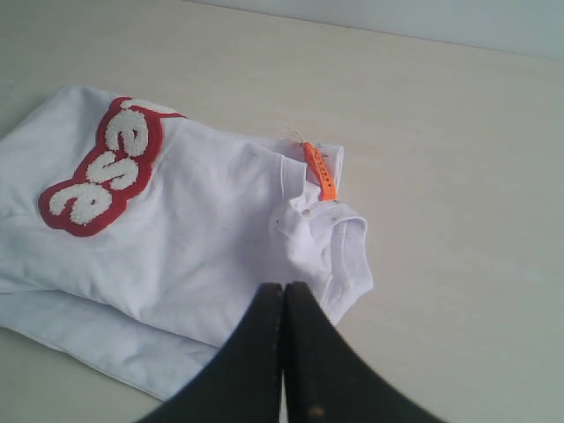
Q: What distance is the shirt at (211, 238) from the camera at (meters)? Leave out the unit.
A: 0.323
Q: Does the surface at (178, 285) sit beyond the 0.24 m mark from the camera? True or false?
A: true
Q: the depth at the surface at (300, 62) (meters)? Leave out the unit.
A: 0.507
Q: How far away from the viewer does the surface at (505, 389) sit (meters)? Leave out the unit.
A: 0.270
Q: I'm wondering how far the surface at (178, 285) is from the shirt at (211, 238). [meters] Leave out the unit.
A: 0.042
